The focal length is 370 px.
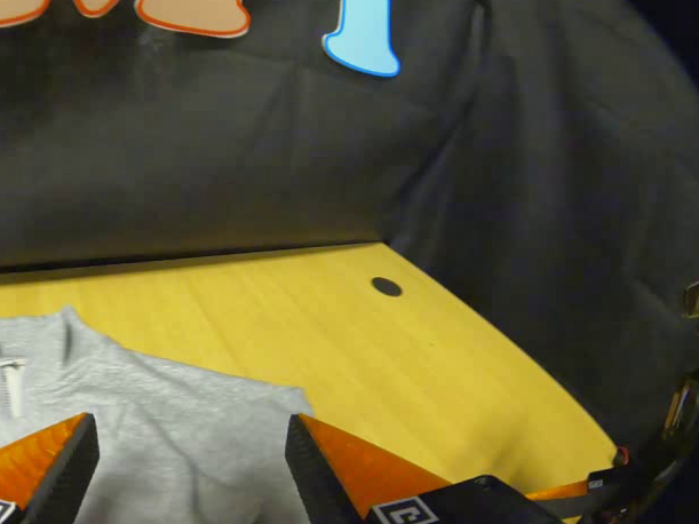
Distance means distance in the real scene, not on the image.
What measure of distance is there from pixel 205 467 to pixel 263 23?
45.6 centimetres

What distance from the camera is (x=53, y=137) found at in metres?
0.234

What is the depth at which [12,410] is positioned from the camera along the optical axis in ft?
0.504

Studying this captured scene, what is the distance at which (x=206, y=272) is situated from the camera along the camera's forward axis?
42.4 cm

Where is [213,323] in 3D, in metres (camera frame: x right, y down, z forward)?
(-0.135, 0.071, 0.345)

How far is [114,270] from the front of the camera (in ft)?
1.168

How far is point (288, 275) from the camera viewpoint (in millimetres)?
494

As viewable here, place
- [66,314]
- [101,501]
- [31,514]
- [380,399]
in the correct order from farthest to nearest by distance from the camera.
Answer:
[380,399] → [66,314] → [101,501] → [31,514]

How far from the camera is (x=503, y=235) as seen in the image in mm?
677

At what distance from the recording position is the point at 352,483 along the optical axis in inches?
3.57

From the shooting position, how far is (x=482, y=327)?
0.568m

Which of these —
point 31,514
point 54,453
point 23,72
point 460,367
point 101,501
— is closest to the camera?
point 31,514

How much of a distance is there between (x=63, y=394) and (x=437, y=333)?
45.2cm

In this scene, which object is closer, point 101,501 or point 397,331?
point 101,501

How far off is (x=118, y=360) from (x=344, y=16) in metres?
0.499

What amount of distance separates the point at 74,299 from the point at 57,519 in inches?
12.32

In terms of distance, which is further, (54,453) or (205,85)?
(205,85)

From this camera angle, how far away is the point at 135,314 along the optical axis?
1.012 ft

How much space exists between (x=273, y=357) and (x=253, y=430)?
0.347ft

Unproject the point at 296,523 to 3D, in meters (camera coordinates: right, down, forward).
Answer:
(-0.012, 0.188, 0.180)

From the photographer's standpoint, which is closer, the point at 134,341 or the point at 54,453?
the point at 54,453

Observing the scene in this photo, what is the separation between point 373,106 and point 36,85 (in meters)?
0.419

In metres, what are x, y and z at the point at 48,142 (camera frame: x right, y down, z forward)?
(-0.259, -0.134, 0.233)
